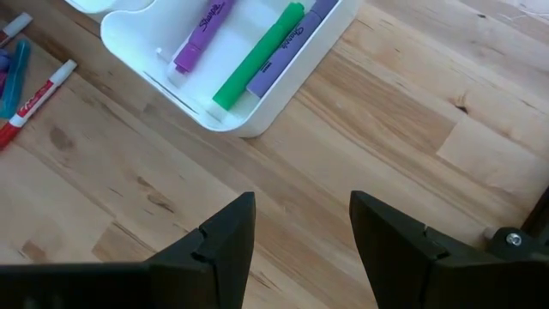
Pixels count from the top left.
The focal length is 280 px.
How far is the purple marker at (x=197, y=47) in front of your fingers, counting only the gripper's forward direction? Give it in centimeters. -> 18.9 centimeters
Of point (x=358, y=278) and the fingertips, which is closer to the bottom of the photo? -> point (x=358, y=278)
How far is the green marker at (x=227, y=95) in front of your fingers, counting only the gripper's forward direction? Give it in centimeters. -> 16.0 centimeters
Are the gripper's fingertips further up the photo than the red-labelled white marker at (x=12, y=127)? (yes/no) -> no
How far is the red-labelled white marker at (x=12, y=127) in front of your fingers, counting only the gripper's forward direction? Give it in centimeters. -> 18.2 centimeters
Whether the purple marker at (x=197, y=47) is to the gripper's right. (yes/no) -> no
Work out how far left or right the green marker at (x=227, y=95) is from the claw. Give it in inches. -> left: 2.3 inches
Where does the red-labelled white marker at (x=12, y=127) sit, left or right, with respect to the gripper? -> left
